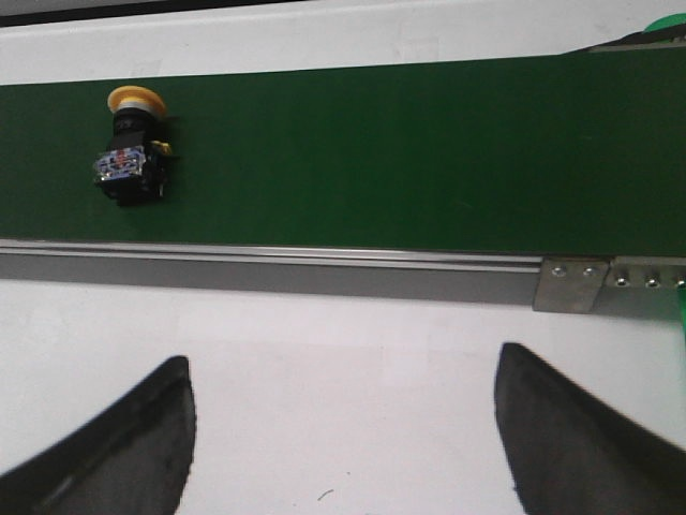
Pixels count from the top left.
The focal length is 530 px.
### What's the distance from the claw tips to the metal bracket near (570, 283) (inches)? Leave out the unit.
9.0

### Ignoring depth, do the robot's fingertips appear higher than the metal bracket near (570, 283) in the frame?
no

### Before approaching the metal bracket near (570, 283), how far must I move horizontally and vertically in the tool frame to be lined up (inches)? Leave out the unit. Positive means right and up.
[5.1, -2.2]

